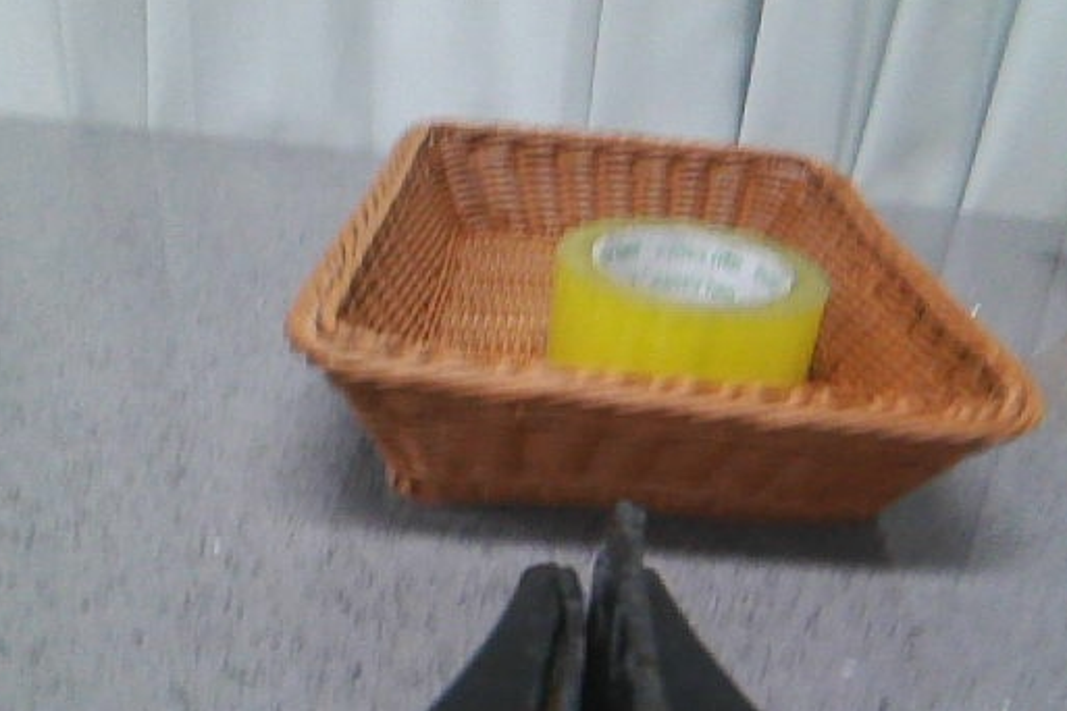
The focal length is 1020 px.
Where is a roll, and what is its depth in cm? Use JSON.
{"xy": [726, 281], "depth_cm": 44.1}
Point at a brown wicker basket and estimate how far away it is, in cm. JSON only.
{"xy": [421, 312], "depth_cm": 43.8}
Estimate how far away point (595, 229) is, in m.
0.431
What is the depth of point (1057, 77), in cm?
77.2
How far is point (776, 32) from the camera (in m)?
0.736
